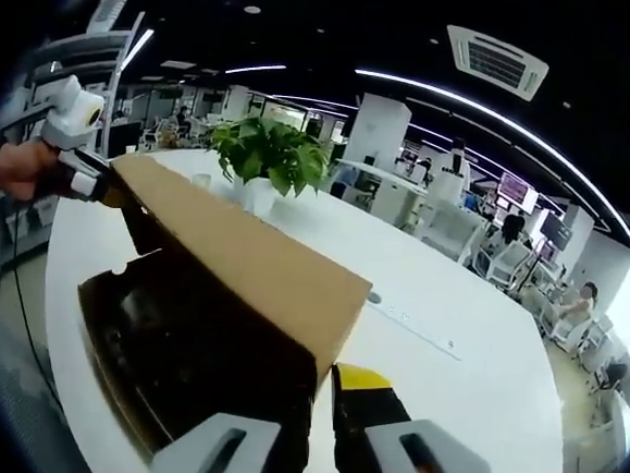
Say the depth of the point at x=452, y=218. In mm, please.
About 1733 mm from the camera.
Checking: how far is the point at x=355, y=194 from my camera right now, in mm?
Looks like 4366 mm.
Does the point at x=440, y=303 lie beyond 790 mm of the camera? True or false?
false
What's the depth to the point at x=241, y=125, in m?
0.525 m, roughly.
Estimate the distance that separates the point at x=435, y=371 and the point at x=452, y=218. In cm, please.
Close to 175.5 cm.
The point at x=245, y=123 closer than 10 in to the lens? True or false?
false
